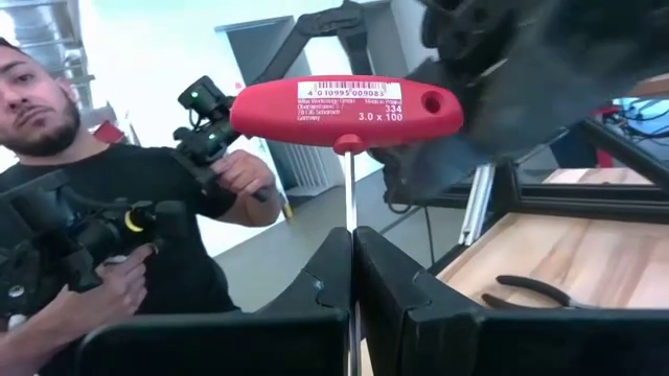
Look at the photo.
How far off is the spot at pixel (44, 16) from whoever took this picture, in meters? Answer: 2.919 meters
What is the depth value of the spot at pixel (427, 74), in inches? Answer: 6.5 inches
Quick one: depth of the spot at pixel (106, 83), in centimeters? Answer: 314.5 centimeters
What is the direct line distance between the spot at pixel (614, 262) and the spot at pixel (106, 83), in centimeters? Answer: 384.1 centimeters
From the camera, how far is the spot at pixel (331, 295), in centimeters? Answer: 6.5 centimeters
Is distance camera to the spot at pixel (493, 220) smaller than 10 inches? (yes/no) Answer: No
